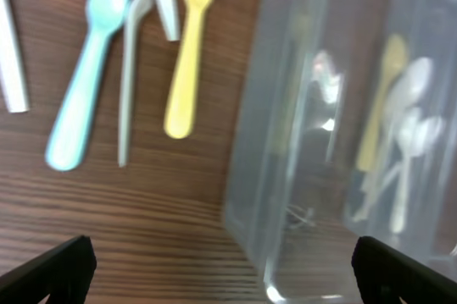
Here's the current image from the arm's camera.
how far from the white utensil handle seen at [2, 33] are the gripper tips right now
Answer in inches. No need to be exact. Number only.
8
How should the jaws travel relative to themselves to get to the yellow spoon seen at [396, 52] in inches? No need to be exact.
right: 8, up: 1, forward: 11
